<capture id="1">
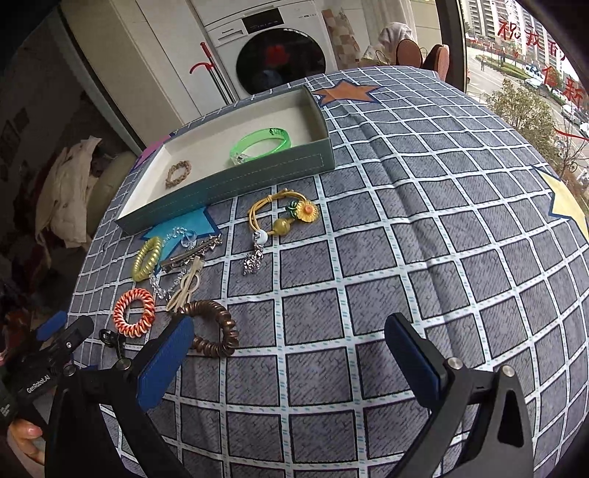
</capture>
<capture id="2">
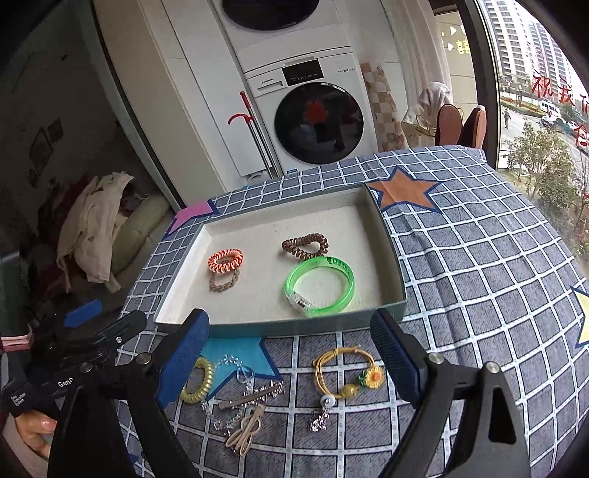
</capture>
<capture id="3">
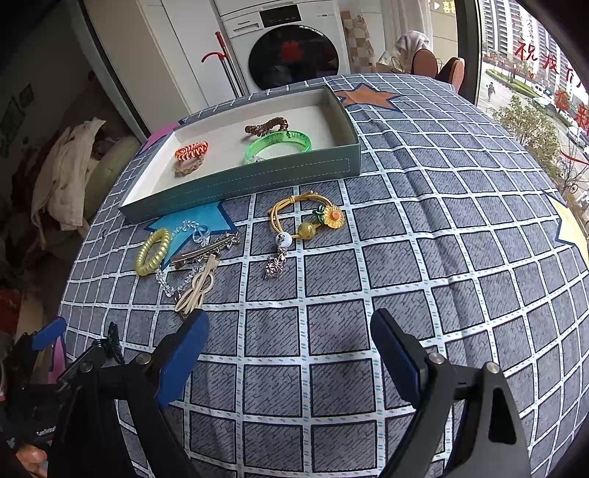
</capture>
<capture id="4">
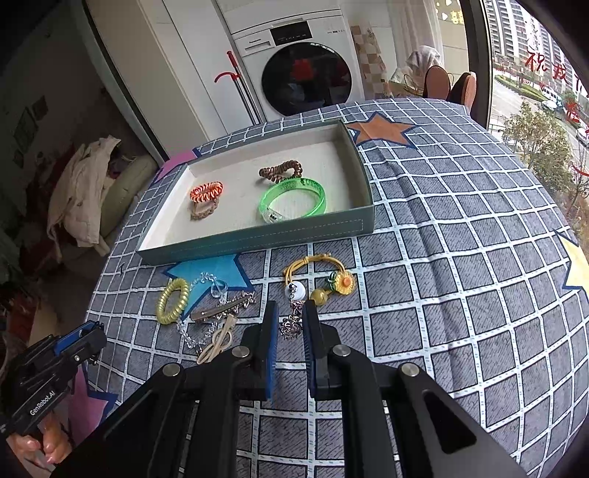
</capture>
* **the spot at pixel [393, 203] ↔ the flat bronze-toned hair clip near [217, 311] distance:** 20.7 cm
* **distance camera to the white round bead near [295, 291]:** 19.3 cm
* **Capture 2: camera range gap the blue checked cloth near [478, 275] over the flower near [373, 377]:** 2.6 cm
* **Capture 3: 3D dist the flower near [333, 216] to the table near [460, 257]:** 10.5 cm
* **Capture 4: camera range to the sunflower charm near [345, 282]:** 17.7 cm
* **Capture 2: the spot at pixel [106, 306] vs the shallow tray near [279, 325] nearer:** the shallow tray near [279, 325]
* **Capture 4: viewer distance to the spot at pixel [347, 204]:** 23.8 cm
